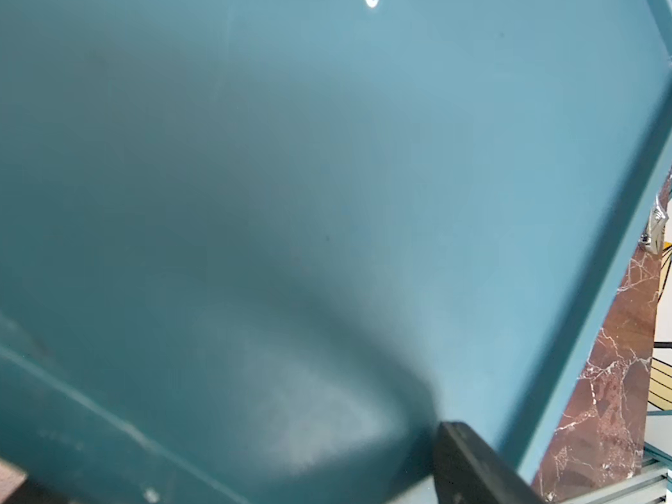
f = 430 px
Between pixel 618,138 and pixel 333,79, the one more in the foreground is pixel 333,79.
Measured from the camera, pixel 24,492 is 6.8 cm away.
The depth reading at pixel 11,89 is 5.1 cm.
